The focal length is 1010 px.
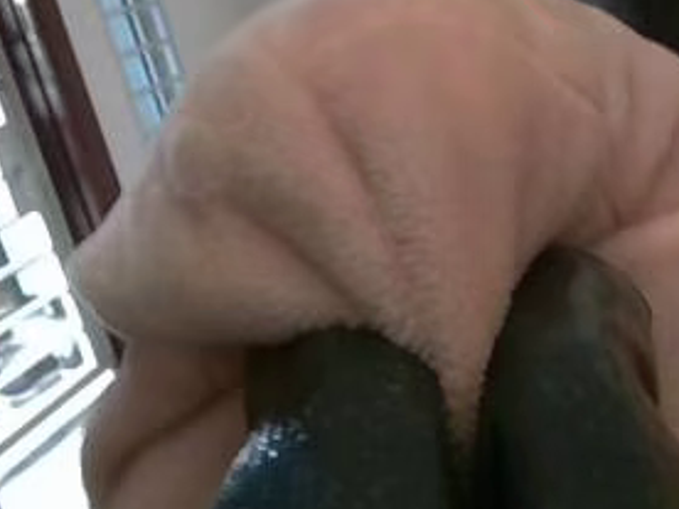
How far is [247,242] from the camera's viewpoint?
0.078 meters

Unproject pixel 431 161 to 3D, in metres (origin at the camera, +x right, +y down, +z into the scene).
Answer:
(0.007, -0.007, 0.078)

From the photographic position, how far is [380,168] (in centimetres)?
7.6

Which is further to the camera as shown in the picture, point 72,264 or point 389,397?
point 72,264

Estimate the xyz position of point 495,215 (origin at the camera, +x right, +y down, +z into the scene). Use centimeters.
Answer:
(1.3, -0.3, 8.0)

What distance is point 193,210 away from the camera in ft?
0.263

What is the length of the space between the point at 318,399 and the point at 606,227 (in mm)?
50

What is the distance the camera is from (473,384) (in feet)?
0.242

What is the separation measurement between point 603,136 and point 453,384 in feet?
0.136

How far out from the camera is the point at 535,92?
0.295 feet

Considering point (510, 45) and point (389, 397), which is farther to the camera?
point (510, 45)

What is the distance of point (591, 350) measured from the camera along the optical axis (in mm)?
74

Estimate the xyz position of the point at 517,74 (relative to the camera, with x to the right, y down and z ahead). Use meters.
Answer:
(0.016, -0.016, 0.089)

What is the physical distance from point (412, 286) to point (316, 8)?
2.8cm

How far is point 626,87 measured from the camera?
11.0cm

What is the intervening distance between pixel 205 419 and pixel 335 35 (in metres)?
0.039

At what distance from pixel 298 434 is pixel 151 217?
0.025 m

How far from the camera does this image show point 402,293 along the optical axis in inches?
2.87

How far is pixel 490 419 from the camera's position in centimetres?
7.0
